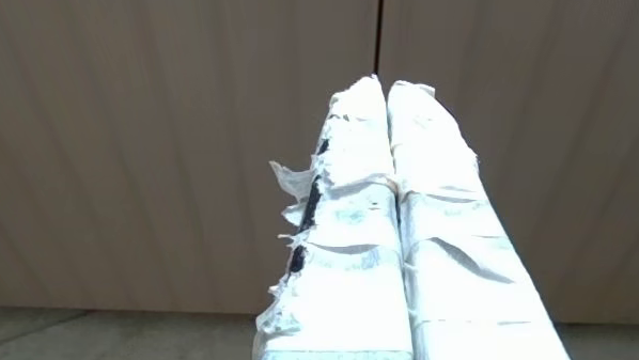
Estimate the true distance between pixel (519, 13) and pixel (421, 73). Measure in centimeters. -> 7.3cm
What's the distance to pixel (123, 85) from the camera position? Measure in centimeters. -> 46.7cm
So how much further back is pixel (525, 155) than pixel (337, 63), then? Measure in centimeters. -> 7.2cm
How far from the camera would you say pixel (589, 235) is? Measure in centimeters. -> 60.5cm
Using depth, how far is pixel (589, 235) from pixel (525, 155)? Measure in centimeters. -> 13.9cm
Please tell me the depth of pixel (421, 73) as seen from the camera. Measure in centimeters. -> 44.6cm
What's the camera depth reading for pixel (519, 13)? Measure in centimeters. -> 40.4cm
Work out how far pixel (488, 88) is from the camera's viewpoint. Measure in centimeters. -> 45.6cm
